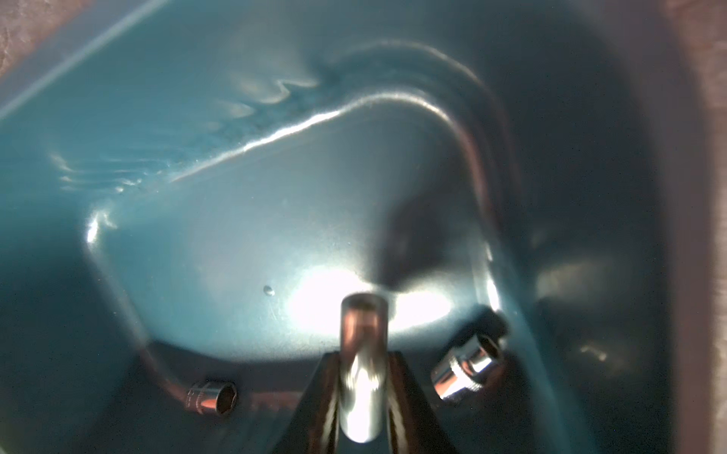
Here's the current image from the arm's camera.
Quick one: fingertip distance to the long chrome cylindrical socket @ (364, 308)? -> around 1.1 inches
